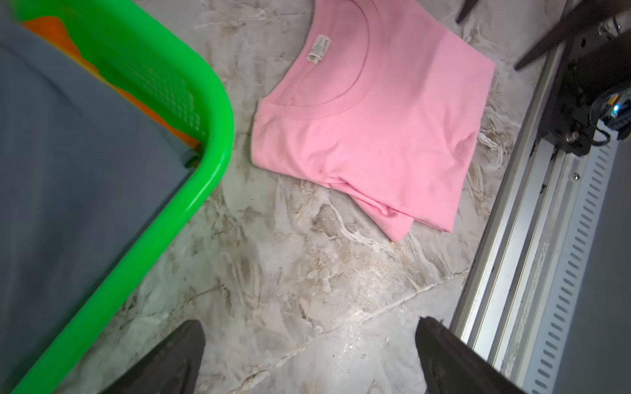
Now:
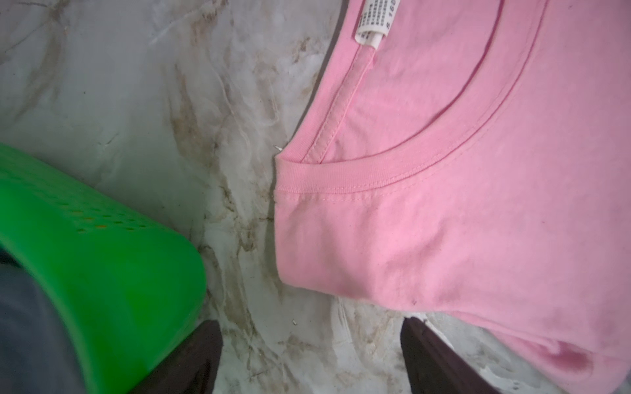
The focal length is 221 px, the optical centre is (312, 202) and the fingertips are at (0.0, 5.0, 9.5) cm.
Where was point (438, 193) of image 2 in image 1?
[336, 127]
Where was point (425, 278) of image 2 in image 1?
[327, 161]
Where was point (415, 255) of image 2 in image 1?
[323, 152]
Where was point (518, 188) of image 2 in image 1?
[370, 134]
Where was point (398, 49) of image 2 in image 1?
[324, 66]
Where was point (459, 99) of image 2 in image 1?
[347, 91]
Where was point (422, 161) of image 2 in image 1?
[330, 112]
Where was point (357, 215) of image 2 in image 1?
[298, 130]
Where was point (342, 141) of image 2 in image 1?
[295, 98]
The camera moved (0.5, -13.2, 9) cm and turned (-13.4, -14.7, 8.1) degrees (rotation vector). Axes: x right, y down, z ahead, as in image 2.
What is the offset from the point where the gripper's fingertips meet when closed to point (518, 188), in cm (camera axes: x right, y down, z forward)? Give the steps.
In image 1: (370, 134)
Lens distortion: small
Without the rotation = (370, 134) rotated by (13.4, 14.7, -8.1) degrees = (431, 45)
Parallax in y = 45 - 188 = -143 px
Pixels from centre = 45 - 202 = -157 px
Depth = (focal length * move down - pixels from centre * move ahead) / parallax = (221 * (-13.2) - (-157) * 9) / (-143) = (-2917.2 - (-1413)) / (-143) = -1504.2 / (-143) = 10.5 cm
Right of the camera = (x - centre x) * depth / focal length = (518 - 312) * 10.5 / 221 = 9.8 cm
Down from the camera = (y - centre y) * depth / focal length = (188 - 202) * 10.5 / 221 = -0.7 cm
Offset = (right, down, depth) - fingertips = (9.8, -0.7, 10.5) - (0.0, 5.0, 9.5) = (9.8, -5.7, 1.0) cm
If I closed now, would that point be between the fingertips? no
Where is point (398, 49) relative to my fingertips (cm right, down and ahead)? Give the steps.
In image 1: (324, 66)
Lens distortion: small, but non-square pixels can throw off triangulation
Depth by eye: about 12.1 cm
Right of the camera: about 4.7 cm
Down from the camera: about -7.9 cm
Offset = (right, down, depth) - fingertips = (4.7, -7.9, 12.1) - (0.0, 5.0, 9.5) = (4.7, -12.9, 2.6) cm
If I closed now, would that point be between the fingertips? no
